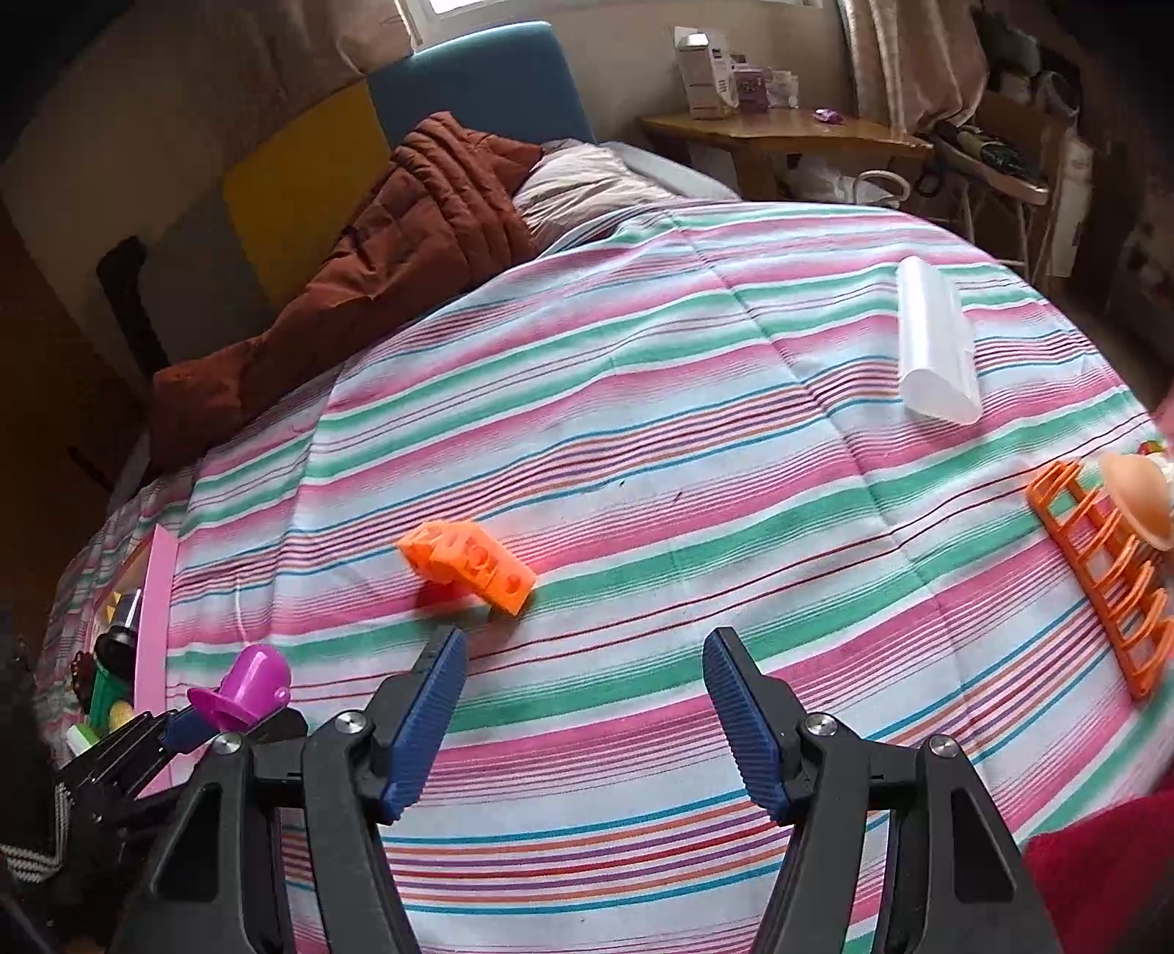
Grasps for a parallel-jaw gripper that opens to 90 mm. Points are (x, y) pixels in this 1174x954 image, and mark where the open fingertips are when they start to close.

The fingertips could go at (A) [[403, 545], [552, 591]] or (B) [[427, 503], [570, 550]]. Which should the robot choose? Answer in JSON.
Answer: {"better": "A", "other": "slips"}

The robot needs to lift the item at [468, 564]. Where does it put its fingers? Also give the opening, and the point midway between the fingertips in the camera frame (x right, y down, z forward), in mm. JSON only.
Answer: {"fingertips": [[443, 615], [489, 528]], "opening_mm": 45, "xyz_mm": [-52, 26, 195]}

